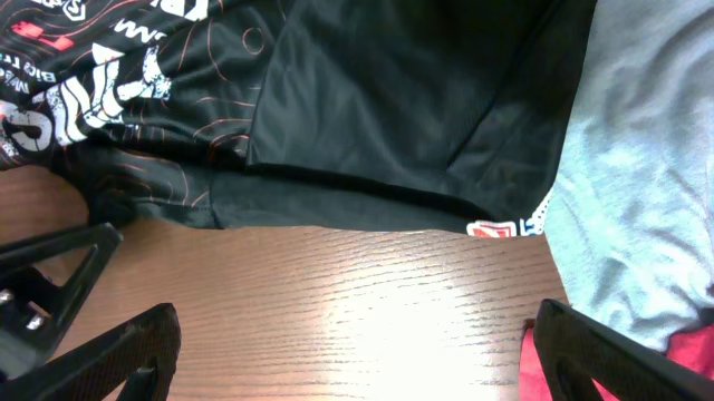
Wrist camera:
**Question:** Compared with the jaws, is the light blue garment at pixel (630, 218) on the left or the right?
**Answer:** I'm going with right.

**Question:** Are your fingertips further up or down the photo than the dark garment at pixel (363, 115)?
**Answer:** The fingertips are further down in the photo.

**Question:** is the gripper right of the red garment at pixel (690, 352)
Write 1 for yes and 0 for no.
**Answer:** 0

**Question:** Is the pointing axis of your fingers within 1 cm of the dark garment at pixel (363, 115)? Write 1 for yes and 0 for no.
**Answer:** 0

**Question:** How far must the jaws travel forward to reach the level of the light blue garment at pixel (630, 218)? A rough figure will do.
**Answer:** 9 cm along the approach axis.

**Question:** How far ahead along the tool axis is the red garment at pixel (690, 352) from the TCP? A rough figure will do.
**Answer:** 6 cm ahead.

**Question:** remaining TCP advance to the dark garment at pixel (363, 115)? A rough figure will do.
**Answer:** About 15 cm.

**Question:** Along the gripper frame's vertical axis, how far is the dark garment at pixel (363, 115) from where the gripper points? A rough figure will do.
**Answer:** Move 3 cm up.

